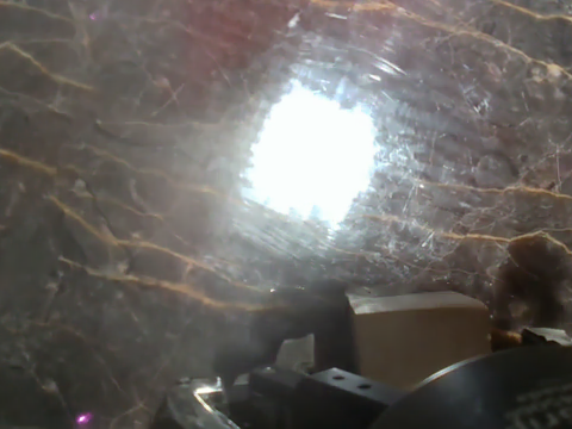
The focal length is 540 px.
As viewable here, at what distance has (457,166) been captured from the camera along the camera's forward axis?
24.4 centimetres

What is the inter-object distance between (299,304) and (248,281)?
0.084 ft

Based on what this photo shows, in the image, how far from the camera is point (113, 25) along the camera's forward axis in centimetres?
25.4

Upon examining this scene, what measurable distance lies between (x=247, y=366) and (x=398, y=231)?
92mm

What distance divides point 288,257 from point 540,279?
0.115 metres

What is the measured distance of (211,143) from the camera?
0.822ft

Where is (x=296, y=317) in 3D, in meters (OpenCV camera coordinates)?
(0.005, 0.047, 0.246)

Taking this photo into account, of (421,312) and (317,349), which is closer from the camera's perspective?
(421,312)

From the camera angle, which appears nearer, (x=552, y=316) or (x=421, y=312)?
(x=421, y=312)

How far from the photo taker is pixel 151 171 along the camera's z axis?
9.90 inches

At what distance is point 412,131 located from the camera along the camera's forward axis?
9.67 inches

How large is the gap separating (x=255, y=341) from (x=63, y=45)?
0.527 feet

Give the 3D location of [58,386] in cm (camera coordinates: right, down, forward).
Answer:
(-10.2, 7.7, 25.0)

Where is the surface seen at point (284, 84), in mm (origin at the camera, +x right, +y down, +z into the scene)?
(-1, -60, 250)

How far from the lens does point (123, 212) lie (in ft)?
0.825

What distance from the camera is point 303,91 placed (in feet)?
0.817

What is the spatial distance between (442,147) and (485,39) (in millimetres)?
53

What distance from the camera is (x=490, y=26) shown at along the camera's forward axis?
0.245m

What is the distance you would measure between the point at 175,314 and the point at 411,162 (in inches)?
5.04

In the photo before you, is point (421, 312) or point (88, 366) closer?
point (421, 312)

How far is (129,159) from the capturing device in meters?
0.252
